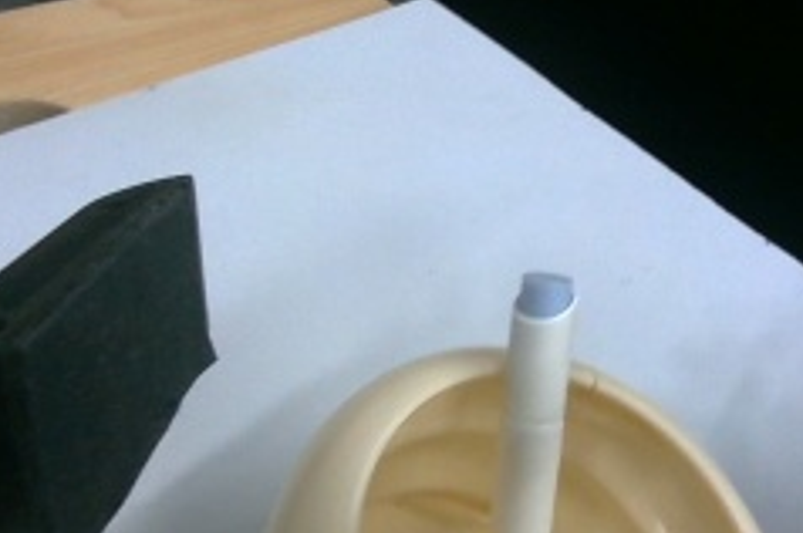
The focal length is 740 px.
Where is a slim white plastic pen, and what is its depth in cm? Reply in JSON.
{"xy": [541, 328], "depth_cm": 14.2}
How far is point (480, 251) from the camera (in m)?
0.32
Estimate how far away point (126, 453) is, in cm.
7.6
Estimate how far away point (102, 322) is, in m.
0.07
